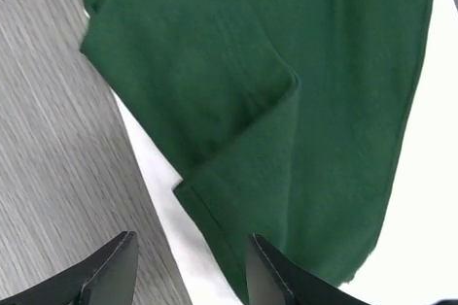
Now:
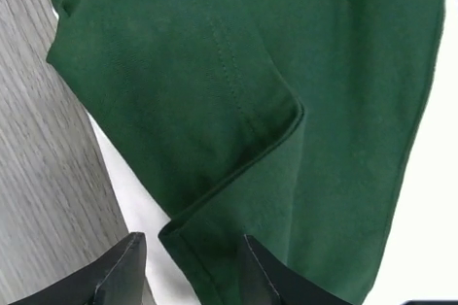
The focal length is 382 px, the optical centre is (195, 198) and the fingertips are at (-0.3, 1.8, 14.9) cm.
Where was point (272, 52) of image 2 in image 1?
[272, 38]
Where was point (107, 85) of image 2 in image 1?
[127, 67]
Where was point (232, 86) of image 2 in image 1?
[236, 66]
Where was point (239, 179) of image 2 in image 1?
[239, 140]
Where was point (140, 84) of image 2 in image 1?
[156, 67]
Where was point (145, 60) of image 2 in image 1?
[160, 47]
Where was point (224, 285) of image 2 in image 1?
[229, 230]
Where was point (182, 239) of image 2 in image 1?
[193, 192]
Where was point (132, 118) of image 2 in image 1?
[149, 94]
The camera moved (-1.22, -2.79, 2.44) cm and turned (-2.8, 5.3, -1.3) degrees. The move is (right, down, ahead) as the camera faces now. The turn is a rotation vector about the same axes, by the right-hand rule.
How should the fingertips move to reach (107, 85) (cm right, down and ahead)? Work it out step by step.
Same point in image 1: (127, 67)
Lens distortion: small
Without the rotation = (127, 67) rotated by (2.8, -5.3, 1.3) degrees = (92, 41)
Disparity in y = 41 - 85 = -44 px
Pixels from centre = 41 - 198 = -157 px
Depth = (focal length * move down - pixels from centre * move ahead) / disparity = (382 * (-2.79) - (-157) * 2.44) / (-44) = (-1065.78 - (-383.08)) / (-44) = -682.7 / (-44) = 15.5 cm
Right of the camera = (x - centre x) * depth / focal length = (107 - 195) * 15.5 / 382 = -3.6 cm
Down from the camera = (y - centre y) * depth / focal length = (85 - 198) * 15.5 / 382 = -4.6 cm
From the fingertips = (right, down, depth) - fingertips = (-3.6, -4.6, 15.5) - (-0.3, 1.8, 14.9) = (-3.3, -6.4, 0.6) cm
Between the fingers? no
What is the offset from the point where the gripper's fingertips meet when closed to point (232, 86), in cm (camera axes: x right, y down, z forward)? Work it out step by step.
Same point in image 1: (236, 66)
Lens distortion: small
Without the rotation = (236, 66) rotated by (2.8, -5.3, 1.3) degrees = (204, 46)
Disparity in y = 46 - 86 = -40 px
Pixels from centre = 46 - 198 = -152 px
Depth = (focal length * move down - pixels from centre * move ahead) / disparity = (382 * (-2.79) - (-152) * 2.44) / (-40) = (-1065.78 - (-370.88)) / (-40) = -694.9 / (-40) = 17.4 cm
Right of the camera = (x - centre x) * depth / focal length = (232 - 195) * 17.4 / 382 = 1.7 cm
Down from the camera = (y - centre y) * depth / focal length = (86 - 198) * 17.4 / 382 = -5.1 cm
From the fingertips = (right, down, depth) - fingertips = (1.7, -5.1, 17.4) - (-0.3, 1.8, 14.9) = (2.0, -6.9, 2.5) cm
Between the fingers? no
